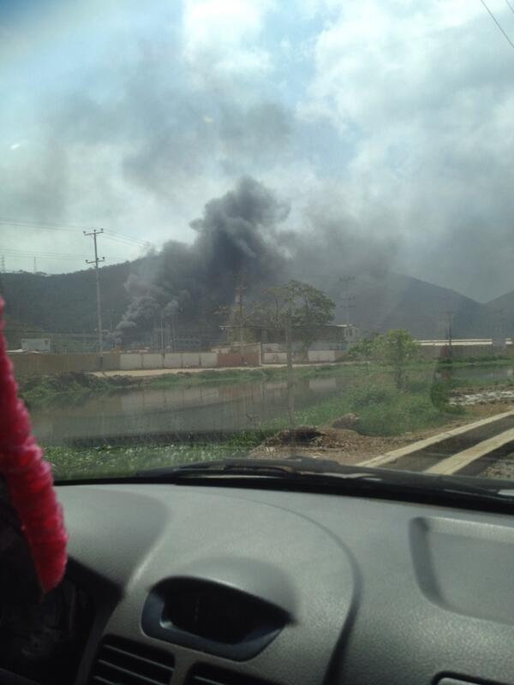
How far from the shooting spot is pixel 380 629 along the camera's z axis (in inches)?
82.2

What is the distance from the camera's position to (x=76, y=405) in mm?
13664

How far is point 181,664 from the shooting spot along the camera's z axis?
2164 mm

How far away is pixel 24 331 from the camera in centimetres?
1106

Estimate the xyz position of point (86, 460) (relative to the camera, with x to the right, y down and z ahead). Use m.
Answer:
(-1.59, 1.10, 6.08)

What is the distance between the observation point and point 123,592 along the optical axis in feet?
8.27

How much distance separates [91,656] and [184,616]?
1.19 ft

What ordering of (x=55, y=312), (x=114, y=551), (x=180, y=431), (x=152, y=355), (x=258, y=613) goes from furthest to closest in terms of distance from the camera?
(x=55, y=312), (x=152, y=355), (x=180, y=431), (x=114, y=551), (x=258, y=613)

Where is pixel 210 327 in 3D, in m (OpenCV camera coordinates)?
(-2.74, -0.88, 38.28)

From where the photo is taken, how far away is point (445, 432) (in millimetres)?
7742

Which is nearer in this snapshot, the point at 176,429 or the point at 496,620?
the point at 496,620

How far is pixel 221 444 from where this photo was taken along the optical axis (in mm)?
7297

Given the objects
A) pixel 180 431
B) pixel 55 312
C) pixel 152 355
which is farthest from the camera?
pixel 55 312

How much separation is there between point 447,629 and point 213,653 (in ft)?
2.49

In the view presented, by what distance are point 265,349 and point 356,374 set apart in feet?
22.7

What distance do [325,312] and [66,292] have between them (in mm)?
30914

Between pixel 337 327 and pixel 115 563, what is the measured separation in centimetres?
1676

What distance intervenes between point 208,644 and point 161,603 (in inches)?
12.2

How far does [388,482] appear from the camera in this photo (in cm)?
313

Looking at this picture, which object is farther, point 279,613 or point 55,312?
point 55,312

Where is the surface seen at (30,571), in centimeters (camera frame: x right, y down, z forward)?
(-40, 40, 114)

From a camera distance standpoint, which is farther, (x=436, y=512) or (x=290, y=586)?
(x=436, y=512)

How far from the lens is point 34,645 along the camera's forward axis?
238cm
